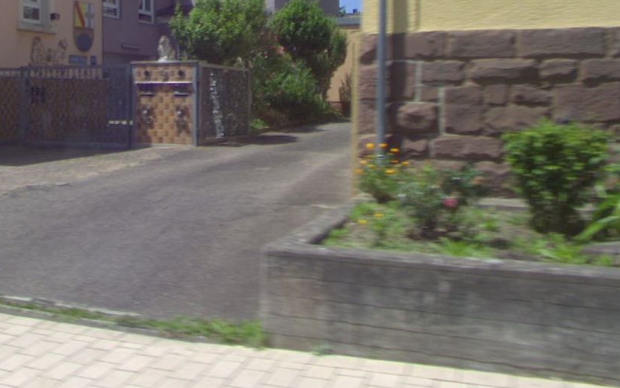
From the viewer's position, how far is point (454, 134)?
6781mm

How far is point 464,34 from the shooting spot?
21.8 feet

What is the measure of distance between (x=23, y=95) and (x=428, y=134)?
8432 millimetres

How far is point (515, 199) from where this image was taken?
21.8 feet

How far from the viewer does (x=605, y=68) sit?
6.40m

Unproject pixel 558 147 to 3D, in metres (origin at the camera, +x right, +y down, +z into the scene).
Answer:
(1.57, -0.31, 5.28)

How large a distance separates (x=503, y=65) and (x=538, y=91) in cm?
34

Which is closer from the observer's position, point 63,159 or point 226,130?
point 63,159

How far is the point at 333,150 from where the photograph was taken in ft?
39.4

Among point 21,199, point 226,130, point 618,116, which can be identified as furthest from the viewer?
point 226,130

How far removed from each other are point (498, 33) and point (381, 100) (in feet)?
3.53

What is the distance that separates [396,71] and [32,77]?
26.3 ft

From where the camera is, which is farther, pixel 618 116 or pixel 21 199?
pixel 21 199

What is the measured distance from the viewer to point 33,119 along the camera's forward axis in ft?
47.9

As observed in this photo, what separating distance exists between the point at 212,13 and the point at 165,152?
2783 millimetres

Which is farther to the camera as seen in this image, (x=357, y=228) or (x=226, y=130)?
(x=226, y=130)

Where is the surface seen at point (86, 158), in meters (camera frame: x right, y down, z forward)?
(-3.19, -0.46, 10.39)

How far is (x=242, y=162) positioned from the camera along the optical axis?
9.93m

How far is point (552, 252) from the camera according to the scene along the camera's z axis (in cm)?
529

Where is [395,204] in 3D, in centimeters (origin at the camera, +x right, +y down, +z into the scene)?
(64, 7, 619)

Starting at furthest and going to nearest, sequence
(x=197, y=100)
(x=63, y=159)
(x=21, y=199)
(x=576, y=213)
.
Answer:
(x=197, y=100) → (x=63, y=159) → (x=21, y=199) → (x=576, y=213)

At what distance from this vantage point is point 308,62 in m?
19.0

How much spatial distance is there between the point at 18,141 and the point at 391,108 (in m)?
8.59
